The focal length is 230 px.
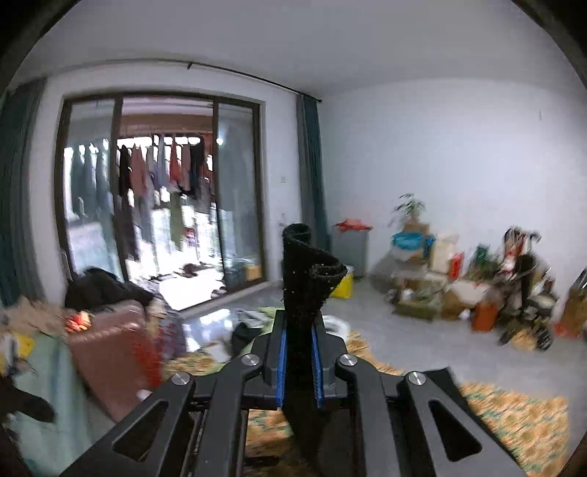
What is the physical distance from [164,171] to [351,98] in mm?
2321

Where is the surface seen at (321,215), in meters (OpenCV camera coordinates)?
(0.326, -0.503, 2.728)

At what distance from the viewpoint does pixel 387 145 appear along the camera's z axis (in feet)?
6.927

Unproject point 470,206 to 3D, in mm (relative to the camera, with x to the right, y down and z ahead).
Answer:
(1702, -492, 1669)

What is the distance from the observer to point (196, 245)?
2.476 metres

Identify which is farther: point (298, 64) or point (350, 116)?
point (350, 116)

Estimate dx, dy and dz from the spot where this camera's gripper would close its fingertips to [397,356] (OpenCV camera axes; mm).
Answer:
(700, 646, 1195)

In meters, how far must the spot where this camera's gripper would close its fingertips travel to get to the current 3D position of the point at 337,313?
1.921

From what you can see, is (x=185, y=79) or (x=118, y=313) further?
(x=185, y=79)

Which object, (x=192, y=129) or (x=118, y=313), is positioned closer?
(x=118, y=313)

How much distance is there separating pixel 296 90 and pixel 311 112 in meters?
0.373

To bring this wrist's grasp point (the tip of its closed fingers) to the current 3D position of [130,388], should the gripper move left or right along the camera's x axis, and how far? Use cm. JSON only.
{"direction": "left", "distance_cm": 67.2}

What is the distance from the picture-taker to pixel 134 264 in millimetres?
1982

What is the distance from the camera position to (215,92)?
161.4 centimetres

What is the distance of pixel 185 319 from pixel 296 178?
196.5 centimetres

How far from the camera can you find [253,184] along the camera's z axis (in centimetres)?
233.5

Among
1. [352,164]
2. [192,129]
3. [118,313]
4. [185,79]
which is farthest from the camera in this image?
[352,164]

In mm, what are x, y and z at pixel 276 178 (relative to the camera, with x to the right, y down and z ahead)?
(-207, -858, 2362)

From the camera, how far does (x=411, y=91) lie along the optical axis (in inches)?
67.62

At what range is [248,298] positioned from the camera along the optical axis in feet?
7.901

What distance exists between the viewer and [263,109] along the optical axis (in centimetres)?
206.2

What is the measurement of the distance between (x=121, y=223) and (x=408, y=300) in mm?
2847

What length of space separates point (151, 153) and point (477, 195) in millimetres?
3283

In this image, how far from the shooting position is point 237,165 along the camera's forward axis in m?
2.161

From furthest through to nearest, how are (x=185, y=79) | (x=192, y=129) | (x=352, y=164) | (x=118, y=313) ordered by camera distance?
(x=352, y=164) → (x=192, y=129) → (x=185, y=79) → (x=118, y=313)

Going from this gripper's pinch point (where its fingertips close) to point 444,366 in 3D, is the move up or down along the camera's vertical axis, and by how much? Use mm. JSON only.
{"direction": "down", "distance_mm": 695}

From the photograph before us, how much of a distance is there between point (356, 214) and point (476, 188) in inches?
56.37
